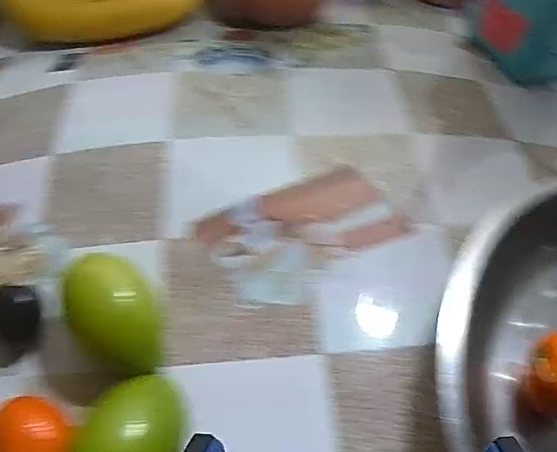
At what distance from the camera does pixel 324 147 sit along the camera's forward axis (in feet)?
0.88

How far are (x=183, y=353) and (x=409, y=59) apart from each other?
0.800 ft

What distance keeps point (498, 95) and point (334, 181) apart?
0.484 feet

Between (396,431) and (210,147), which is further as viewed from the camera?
(210,147)

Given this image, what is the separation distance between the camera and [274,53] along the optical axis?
317 mm

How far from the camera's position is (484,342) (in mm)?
197

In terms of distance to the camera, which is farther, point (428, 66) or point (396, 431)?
point (428, 66)

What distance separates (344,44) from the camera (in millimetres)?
329

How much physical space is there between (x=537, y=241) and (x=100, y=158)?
232 mm

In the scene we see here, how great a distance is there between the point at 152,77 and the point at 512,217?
0.739 ft

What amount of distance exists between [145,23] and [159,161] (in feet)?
0.41

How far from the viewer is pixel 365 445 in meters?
0.18

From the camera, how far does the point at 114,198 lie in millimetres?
245

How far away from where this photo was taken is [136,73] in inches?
11.92

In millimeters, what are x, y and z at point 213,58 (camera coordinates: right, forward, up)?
(-44, 313, 110)

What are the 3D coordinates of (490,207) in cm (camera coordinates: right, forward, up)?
(11.3, 25.0, 1.3)

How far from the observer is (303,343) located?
0.671 ft

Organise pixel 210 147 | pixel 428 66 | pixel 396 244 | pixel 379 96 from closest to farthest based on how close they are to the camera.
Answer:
pixel 396 244 → pixel 210 147 → pixel 379 96 → pixel 428 66

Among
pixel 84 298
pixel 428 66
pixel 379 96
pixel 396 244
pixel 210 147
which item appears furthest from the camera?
pixel 428 66

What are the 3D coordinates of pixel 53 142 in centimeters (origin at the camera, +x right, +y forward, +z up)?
(-13.1, 26.8, 5.2)

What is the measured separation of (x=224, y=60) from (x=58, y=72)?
0.11 metres

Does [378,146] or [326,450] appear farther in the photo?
[378,146]

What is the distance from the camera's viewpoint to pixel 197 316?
0.21 meters
